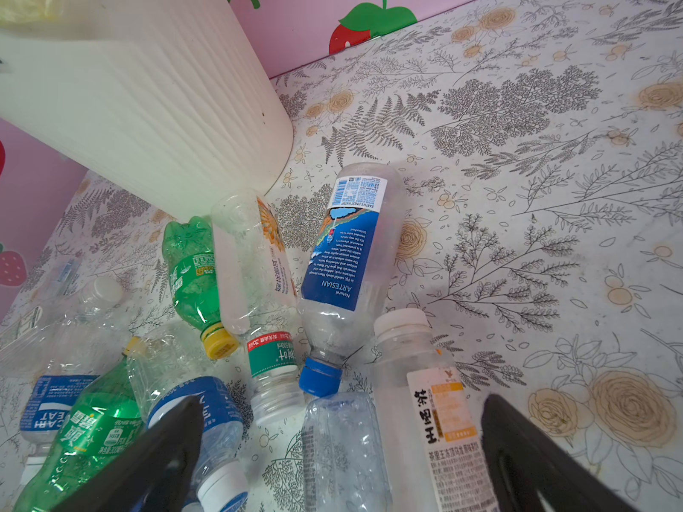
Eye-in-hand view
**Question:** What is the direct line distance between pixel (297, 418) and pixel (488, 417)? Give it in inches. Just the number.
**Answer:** 7.8

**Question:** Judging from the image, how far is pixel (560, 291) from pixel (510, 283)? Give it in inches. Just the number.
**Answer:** 1.3

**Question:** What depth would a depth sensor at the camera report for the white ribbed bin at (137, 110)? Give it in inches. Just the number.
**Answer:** 9.8

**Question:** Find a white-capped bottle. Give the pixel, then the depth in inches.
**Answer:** (425, 399), 6.6 in

